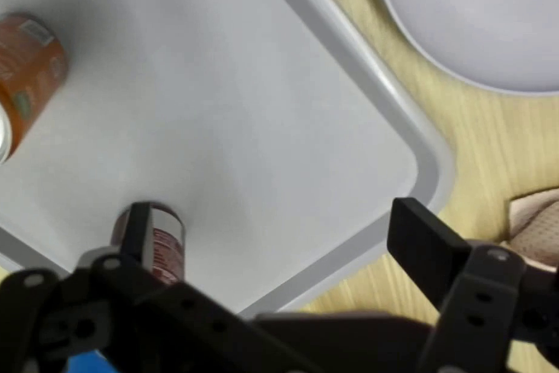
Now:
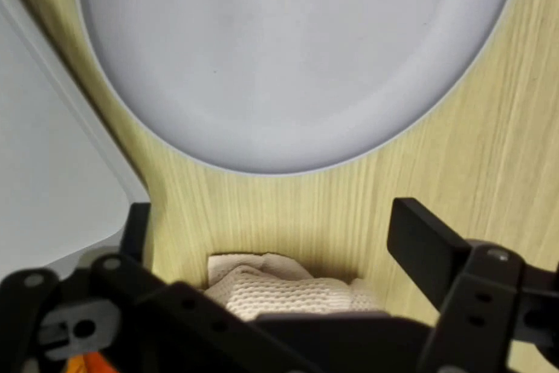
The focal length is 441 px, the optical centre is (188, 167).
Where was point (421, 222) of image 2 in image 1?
on the gripper
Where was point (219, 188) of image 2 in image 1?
[518, 121]
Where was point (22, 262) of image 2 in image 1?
[304, 253]
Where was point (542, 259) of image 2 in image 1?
out of view
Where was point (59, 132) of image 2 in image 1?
[340, 104]
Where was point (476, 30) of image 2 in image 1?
out of view
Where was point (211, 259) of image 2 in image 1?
[513, 204]
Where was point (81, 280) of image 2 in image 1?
on the gripper
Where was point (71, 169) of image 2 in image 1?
[353, 142]
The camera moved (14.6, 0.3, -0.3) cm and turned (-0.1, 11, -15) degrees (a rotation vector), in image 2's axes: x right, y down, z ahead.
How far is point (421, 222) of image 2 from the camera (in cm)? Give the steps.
Match in image 1: it moves with the camera, so can't triangulate
Estimated depth ≈ 13.7 cm
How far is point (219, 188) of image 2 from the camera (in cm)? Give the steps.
Match in image 1: (518, 121)
Lens distortion: small
With the camera's turn undone = (518, 121) rotated by (0.1, -11, 15) degrees = (403, 192)
Parallax in x = 403 - 219 = 184 px
Pixels from centre = 403 - 188 = 215 px
Depth = (focal length * move right - pixels from centre * move ahead) / parallax = (441 * 14.6 - 215 * (-0.3)) / 184 = (6438.6 - (-64.5)) / 184 = 6503.1 / 184 = 35.3 cm
